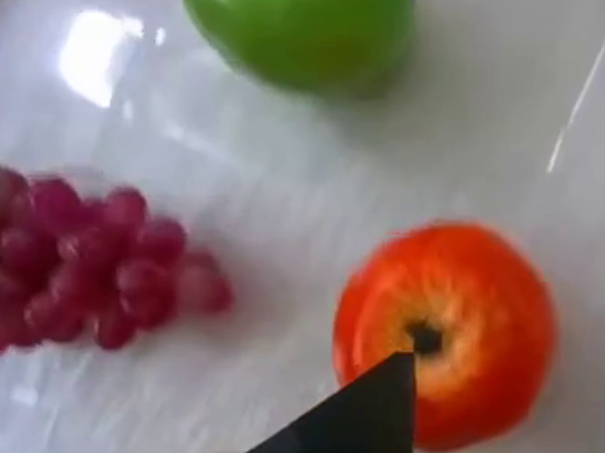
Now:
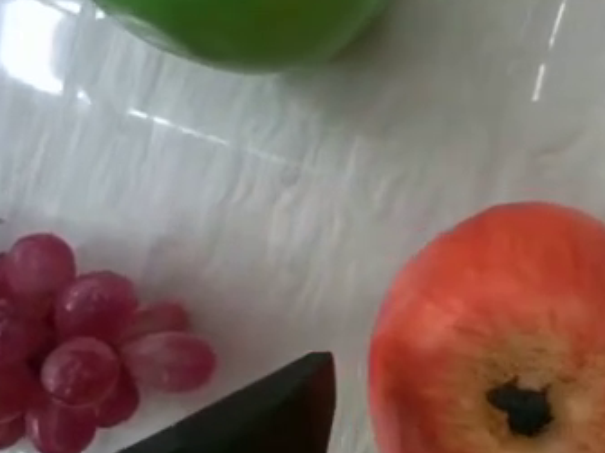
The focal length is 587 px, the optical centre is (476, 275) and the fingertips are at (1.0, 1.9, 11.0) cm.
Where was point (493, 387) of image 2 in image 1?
[410, 322]
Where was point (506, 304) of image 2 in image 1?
[430, 275]
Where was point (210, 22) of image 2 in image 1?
[269, 55]
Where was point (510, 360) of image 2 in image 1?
[424, 308]
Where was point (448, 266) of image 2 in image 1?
[401, 248]
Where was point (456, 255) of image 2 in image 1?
[407, 243]
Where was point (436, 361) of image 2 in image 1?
[380, 300]
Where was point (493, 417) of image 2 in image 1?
[405, 340]
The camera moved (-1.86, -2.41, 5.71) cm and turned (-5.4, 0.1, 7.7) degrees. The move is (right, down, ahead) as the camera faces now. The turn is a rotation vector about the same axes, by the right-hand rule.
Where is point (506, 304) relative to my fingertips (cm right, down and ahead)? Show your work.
Same point in image 1: (430, 275)
Lens distortion: small
Corrected for the turn = (430, 275) rotated by (5.4, -0.1, -7.7) degrees = (425, 226)
Shift in x = 425 - 506 = -81 px
Pixels from centre = 425 - 476 = -51 px
Depth = (focal length · move right - pixels from centre · move ahead) / shift = (587 · (-1.86) - (-51) · 5.71) / (-81) = (-1091.82 - (-291.21)) / (-81) = -800.61 / (-81) = 9.9 cm
Right of the camera = (x - centre x) · depth / focal length = (506 - 476) · 9.9 / 587 = 0.5 cm
Down from the camera = (y - centre y) · depth / focal length = (304 - 275) · 9.9 / 587 = 0.5 cm
From the fingertips = (right, down, depth) - fingertips = (0.5, 0.5, 9.9) - (1.0, 1.9, 11.0) = (-0.5, -1.4, -1.1) cm
If I closed now, would that point be between the fingertips? maybe
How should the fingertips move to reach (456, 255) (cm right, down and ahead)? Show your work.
Same point in image 1: (407, 243)
Lens distortion: small
Corrected for the turn = (407, 243) rotated by (5.4, -0.1, -7.7) degrees = (398, 197)
Shift in x = 398 - 456 = -58 px
Pixels from centre = 398 - 476 = -78 px
Depth = (focal length · move right - pixels from centre · move ahead) / shift = (587 · (-1.86) - (-78) · 5.71) / (-58) = (-1091.82 - (-445.38)) / (-58) = -646.44 / (-58) = 11.1 cm
Right of the camera = (x - centre x) · depth / focal length = (456 - 476) · 11.1 / 587 = -0.4 cm
Down from the camera = (y - centre y) · depth / focal length = (255 - 275) · 11.1 / 587 = -0.4 cm
From the fingertips = (right, down, depth) - fingertips = (-0.4, -0.4, 11.1) - (1.0, 1.9, 11.0) = (-1.4, -2.3, 0.1) cm
If I closed now, would that point be between the fingertips? no
